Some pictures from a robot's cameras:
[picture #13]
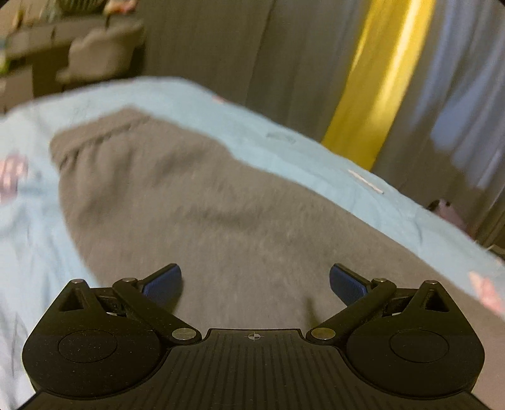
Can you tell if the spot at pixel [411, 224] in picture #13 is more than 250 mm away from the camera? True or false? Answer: true
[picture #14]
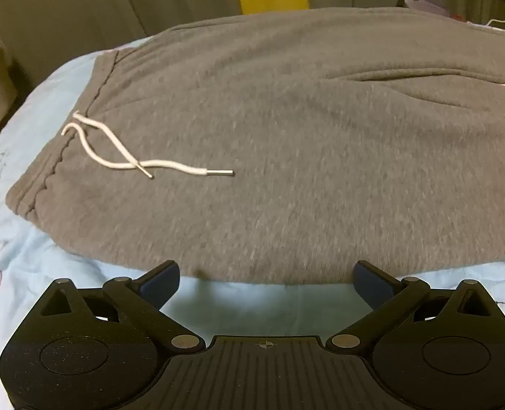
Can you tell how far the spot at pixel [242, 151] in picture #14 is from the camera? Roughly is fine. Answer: about 236 mm
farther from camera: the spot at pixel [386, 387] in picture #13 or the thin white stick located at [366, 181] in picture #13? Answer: the thin white stick located at [366, 181] in picture #13
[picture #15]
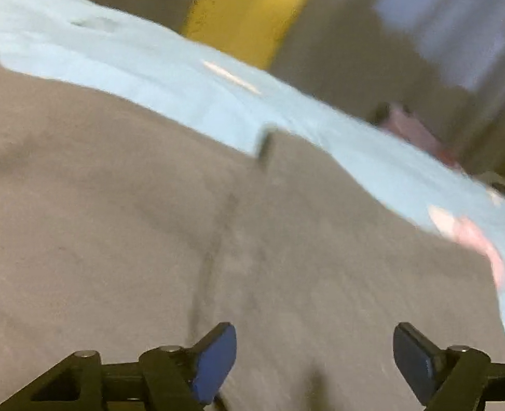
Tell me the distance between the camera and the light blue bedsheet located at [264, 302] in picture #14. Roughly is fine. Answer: about 179 mm
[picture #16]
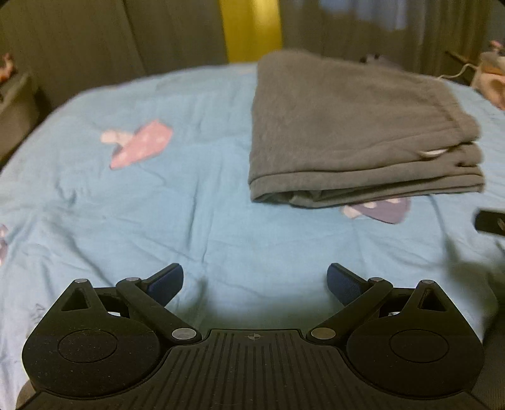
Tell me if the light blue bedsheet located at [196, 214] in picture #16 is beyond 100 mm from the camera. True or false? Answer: true
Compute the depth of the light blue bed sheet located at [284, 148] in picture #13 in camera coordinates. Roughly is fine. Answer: about 408 mm
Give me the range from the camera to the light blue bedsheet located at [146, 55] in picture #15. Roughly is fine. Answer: about 402 mm
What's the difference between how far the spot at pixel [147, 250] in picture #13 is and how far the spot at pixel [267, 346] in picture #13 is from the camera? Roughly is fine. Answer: about 109 mm
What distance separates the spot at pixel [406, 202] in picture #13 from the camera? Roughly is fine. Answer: about 411 mm
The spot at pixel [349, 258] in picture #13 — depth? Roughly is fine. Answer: about 218 mm
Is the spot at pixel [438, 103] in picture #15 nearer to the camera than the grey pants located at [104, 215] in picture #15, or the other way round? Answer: the grey pants located at [104, 215] in picture #15
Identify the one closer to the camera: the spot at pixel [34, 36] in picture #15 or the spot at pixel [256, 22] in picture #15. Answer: the spot at pixel [34, 36] in picture #15
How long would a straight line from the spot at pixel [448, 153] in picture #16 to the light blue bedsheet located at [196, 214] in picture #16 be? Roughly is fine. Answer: about 311 mm
